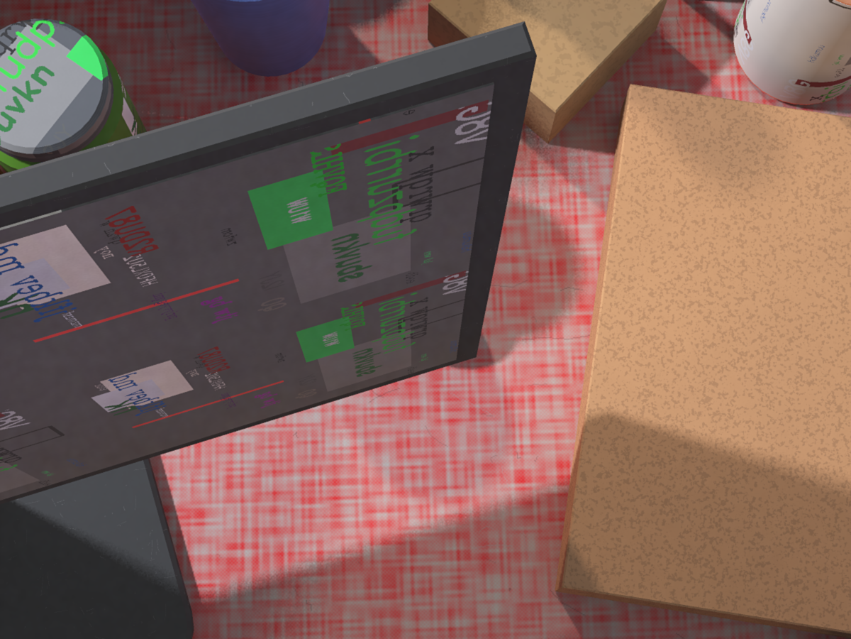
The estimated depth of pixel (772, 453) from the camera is 690 millimeters.
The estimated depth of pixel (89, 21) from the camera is 769 millimeters.
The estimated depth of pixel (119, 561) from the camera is 702 millimeters.
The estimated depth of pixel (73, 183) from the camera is 317 millimeters.
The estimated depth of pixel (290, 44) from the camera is 721 millimeters.
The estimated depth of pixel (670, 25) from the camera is 771 millimeters.
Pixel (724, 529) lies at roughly 682 millimeters from the camera.
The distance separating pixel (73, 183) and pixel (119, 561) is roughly 414 millimeters.
